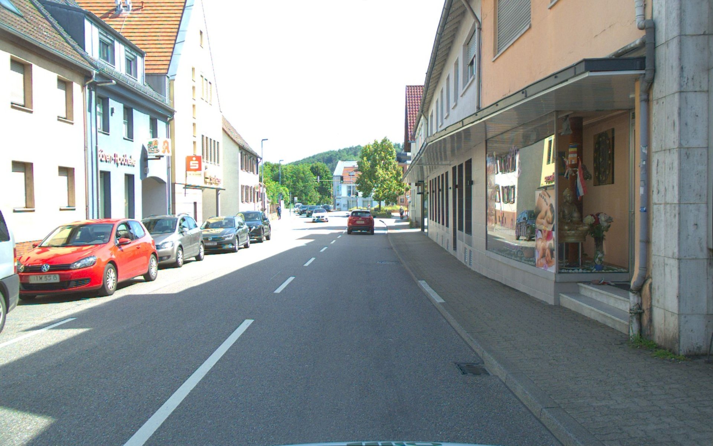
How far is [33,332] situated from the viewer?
7904 millimetres

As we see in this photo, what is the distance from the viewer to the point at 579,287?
358 inches

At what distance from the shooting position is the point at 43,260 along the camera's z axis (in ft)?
36.6

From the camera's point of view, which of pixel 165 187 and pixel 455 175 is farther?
pixel 165 187

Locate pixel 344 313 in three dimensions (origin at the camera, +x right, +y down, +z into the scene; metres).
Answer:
(-0.29, 1.42, 9.48)

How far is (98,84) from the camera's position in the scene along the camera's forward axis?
2079cm

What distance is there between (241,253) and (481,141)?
12.7m

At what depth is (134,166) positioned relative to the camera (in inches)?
976

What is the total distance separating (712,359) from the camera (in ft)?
18.2

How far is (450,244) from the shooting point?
21047 mm

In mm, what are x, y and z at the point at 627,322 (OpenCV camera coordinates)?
(3030, 1117, 6855)

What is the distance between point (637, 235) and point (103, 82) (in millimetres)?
19393

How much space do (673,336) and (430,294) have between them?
555cm

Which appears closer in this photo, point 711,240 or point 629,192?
point 711,240

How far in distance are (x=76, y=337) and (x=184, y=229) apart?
12163mm

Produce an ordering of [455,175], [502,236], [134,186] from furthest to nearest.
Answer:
[134,186], [455,175], [502,236]

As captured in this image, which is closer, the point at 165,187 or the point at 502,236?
the point at 502,236

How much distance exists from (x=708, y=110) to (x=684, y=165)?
1.80ft

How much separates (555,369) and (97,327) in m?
5.93

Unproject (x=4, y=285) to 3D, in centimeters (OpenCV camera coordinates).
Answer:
(-487, 86, 815)

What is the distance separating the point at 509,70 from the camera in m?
11.6

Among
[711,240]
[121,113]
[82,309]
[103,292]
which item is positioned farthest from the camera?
[121,113]

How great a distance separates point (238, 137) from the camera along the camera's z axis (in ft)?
189
